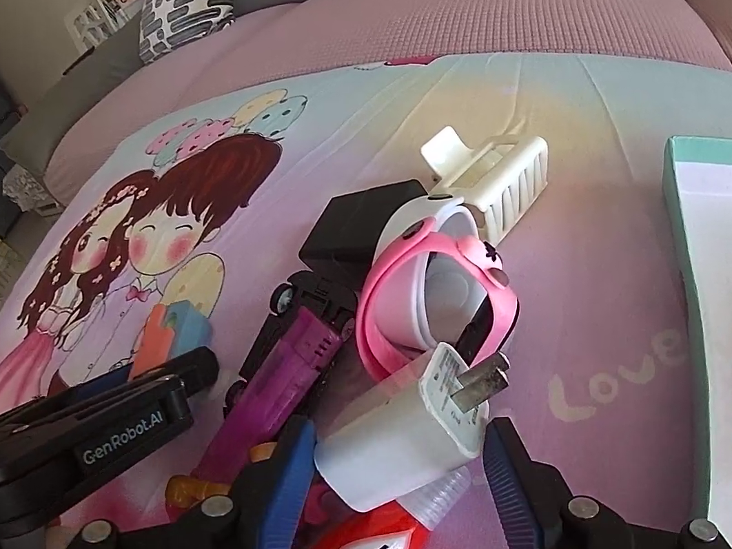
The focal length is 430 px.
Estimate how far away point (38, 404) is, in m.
0.141
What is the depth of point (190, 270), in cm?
24.3
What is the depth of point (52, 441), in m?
0.080
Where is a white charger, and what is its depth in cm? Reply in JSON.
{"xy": [412, 430], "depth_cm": 10.2}
